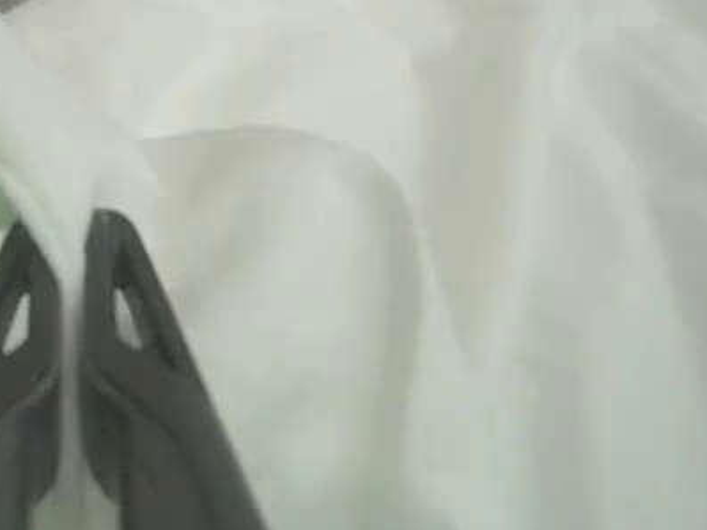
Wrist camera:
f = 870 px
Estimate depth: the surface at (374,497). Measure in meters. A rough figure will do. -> Approx. 0.18 m
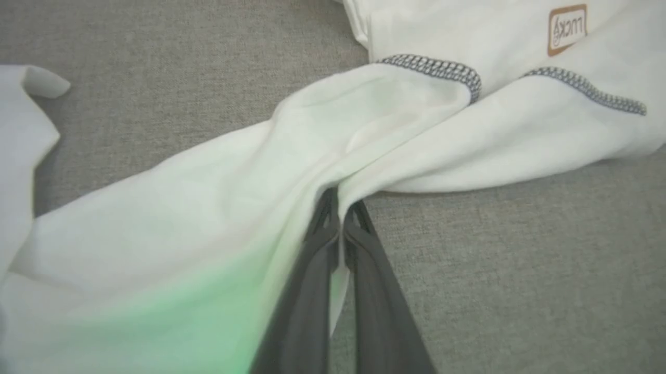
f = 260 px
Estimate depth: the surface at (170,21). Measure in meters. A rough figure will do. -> Approx. 0.13 m
